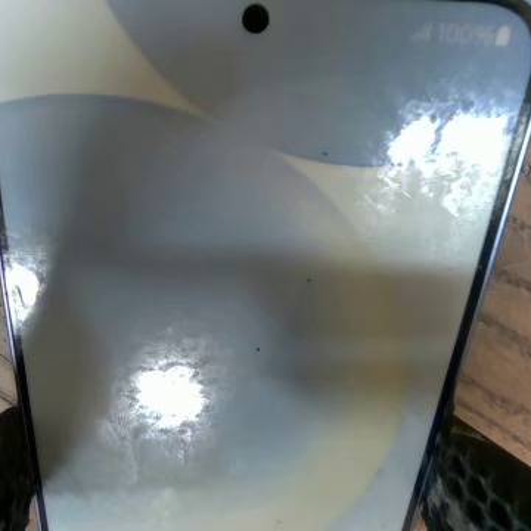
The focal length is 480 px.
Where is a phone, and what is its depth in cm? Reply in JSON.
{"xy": [254, 155], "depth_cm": 7.2}
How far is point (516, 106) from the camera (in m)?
0.069
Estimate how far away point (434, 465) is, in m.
0.090
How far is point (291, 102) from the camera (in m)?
0.069
